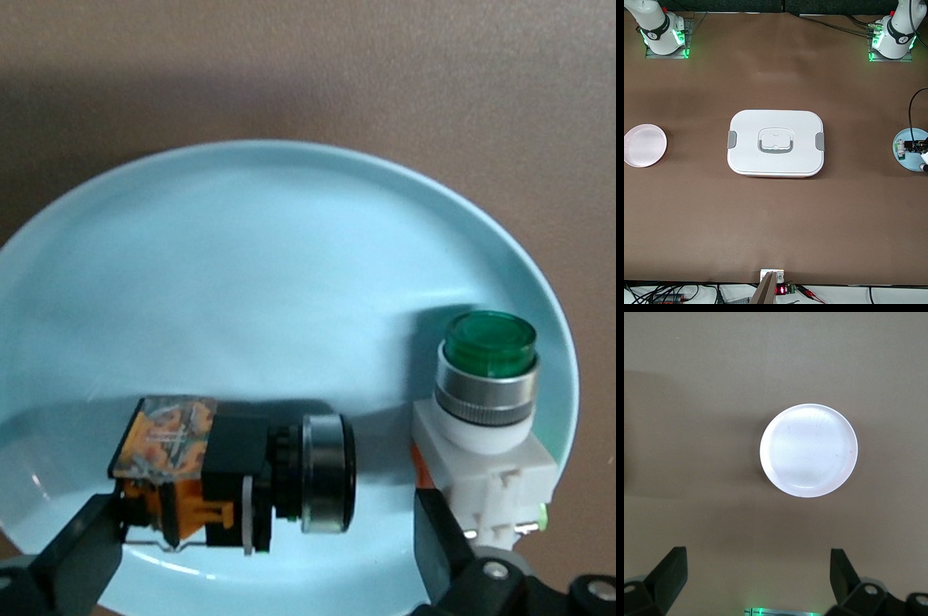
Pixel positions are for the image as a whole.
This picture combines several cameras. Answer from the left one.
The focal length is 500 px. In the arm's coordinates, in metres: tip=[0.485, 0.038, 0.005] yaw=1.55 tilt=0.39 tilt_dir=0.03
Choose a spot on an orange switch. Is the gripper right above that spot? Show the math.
Orange switch: pixel (231, 469)
Where the gripper would land: (271, 479)
Gap right in the image ~ -0.009 m
Gap up in the image ~ 0.032 m
Image right, in the arm's axes = (cos(yaw), sin(yaw)) = (cos(1.55), sin(1.55)) = (0.021, 1.000)
Image up, in the arm's axes = (-sin(yaw), cos(yaw)) = (-1.000, 0.021)
Move = gap right * image right + gap up * image up = -0.009 * (0.021, 1.000) + 0.032 * (-1.000, 0.021) = (-0.032, -0.008) m
Target = tip + move = (0.485, 0.038) + (-0.032, -0.008) = (0.453, 0.030) m
Distance to move = sqrt((-0.032)**2 + (-0.008)**2) = 0.033 m
Lined up (within 0.02 m)? 0.033 >= 0.02, so no
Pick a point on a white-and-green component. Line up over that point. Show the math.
White-and-green component: pixel (485, 409)
Where the gripper would land: (271, 479)
Gap right in the image ~ 0.061 m
Gap up in the image ~ 0.044 m
Image right, in the arm's axes = (cos(yaw), sin(yaw)) = (cos(1.55), sin(1.55)) = (0.021, 1.000)
Image up, in the arm's axes = (-sin(yaw), cos(yaw)) = (-1.000, 0.021)
Move = gap right * image right + gap up * image up = 0.061 * (0.021, 1.000) + 0.044 * (-1.000, 0.021) = (-0.043, 0.062) m
Target = tip + move = (0.485, 0.038) + (-0.043, 0.062) = (0.442, 0.100) m
Distance to move = sqrt((-0.043)**2 + 0.062**2) = 0.075 m
Lined up before the move (within 0.02 m)? 0.075 >= 0.02, so no
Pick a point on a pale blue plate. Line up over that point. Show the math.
Pale blue plate: pixel (246, 268)
Where the gripper would land: (271, 479)
Gap right in the image ~ -0.004 m
Gap up in the image ~ 0.078 m
Image right, in the arm's axes = (cos(yaw), sin(yaw)) = (cos(1.55), sin(1.55)) = (0.021, 1.000)
Image up, in the arm's axes = (-sin(yaw), cos(yaw)) = (-1.000, 0.021)
Move = gap right * image right + gap up * image up = -0.004 * (0.021, 1.000) + 0.078 * (-1.000, 0.021) = (-0.078, -0.002) m
Target = tip + move = (0.485, 0.038) + (-0.078, -0.002) = (0.407, 0.036) m
Distance to move = sqrt((-0.078)**2 + (-0.002)**2) = 0.078 m
Lined up before the move (within 0.02 m)? 0.078 >= 0.02, so no
